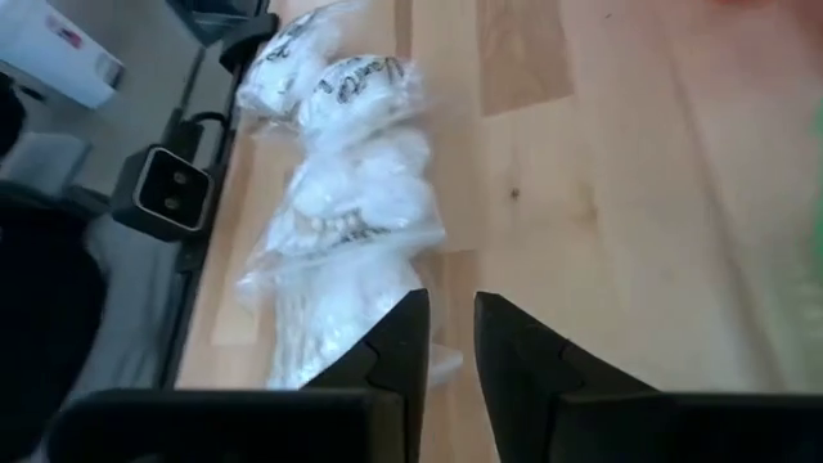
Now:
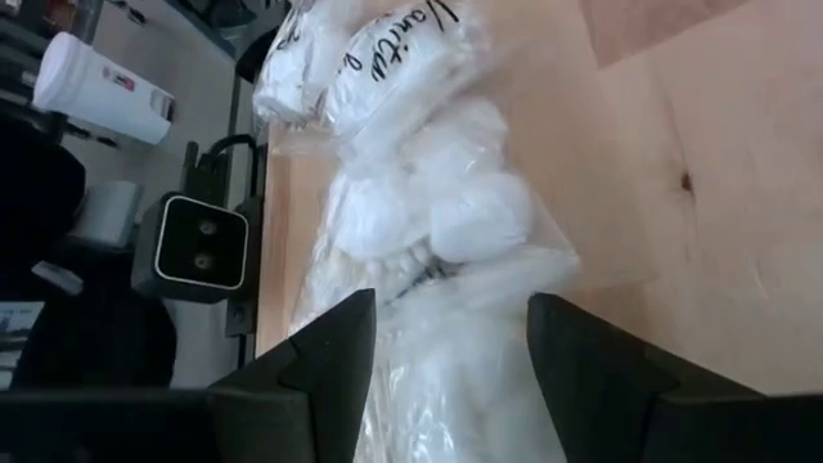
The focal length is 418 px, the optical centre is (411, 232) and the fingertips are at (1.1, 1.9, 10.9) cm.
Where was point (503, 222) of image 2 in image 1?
[412, 207]
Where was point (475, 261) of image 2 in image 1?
[387, 229]
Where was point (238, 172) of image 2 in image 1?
[207, 143]
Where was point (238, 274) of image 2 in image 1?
[197, 220]
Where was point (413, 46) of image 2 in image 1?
[368, 87]
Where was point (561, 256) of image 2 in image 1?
[437, 230]
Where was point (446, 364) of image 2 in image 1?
[354, 296]
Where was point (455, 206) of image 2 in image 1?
[384, 192]
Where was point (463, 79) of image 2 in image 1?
[399, 115]
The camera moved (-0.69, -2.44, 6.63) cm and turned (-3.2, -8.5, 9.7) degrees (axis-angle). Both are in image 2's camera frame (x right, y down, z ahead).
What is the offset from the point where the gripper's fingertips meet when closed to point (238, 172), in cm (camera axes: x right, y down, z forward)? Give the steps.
Match in image 1: (207, 143)
Lens distortion: small
Without the rotation = (207, 143) rotated by (3.2, 8.5, -9.7) degrees = (264, 154)
Disparity in x = 264 − 238 = 26 px
Pixels from centre = 264 − 411 = -147 px
Depth = (focal length × move right − pixels from centre × move ahead) / disparity = (418 × (-0.69) − (-147) × 6.63) / 26 = (-288.42 − (-974.61)) / 26 = 686.19 / 26 = 26.4 cm
Right of the camera = (x − centre x) × depth / focal length = (238 − 411) × 26.4 / 418 = -10.9 cm
Down from the camera = (y − centre y) × depth / focal length = (172 − 232) × 26.4 / 418 = -3.8 cm
Offset = (right, down, depth) − fingertips = (-10.9, -3.8, 26.4) − (1.1, 1.9, 10.9) = (-12.0, -5.7, 15.5) cm
Between the fingers? no
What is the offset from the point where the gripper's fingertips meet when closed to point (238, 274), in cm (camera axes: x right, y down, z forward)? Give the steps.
Match in image 1: (197, 220)
Lens distortion: small
Without the rotation = (197, 220) rotated by (3.2, 8.5, -9.7) degrees = (269, 227)
Disparity in y = 227 − 274 = -47 px
Pixels from centre = 227 − 232 = -5 px
Depth = (focal length × move down − pixels from centre × move ahead) / disparity = (418 × (-2.44) − (-5) × 6.63) / (-47) = (-1019.92 − (-33.15)) / (-47) = -986.77 / (-47) = 21.0 cm
Right of the camera = (x − centre x) × depth / focal length = (238 − 411) × 21.0 / 418 = -8.7 cm
Down from the camera = (y − centre y) × depth / focal length = (274 − 232) × 21.0 / 418 = 2.1 cm
Offset = (right, down, depth) − fingertips = (-8.7, 2.1, 21.0) − (1.1, 1.9, 10.9) = (-9.8, 0.2, 10.1) cm
Between the fingers? no
